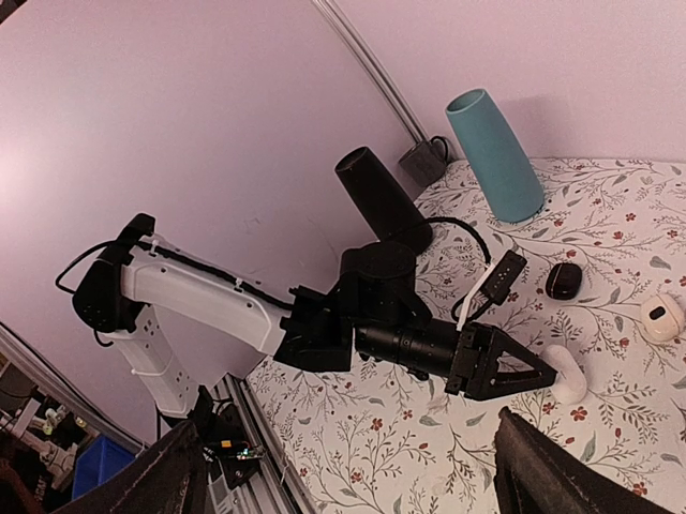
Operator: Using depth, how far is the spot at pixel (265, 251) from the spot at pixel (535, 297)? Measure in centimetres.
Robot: 54.6 centimetres
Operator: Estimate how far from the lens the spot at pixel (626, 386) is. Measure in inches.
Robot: 10.7 inches
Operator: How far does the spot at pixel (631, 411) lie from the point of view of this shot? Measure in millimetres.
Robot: 251 millimetres
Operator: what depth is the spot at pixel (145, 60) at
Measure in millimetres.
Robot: 584 millimetres
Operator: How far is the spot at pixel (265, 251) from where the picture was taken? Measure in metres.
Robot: 0.776 metres
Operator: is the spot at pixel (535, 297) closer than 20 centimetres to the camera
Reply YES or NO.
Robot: NO
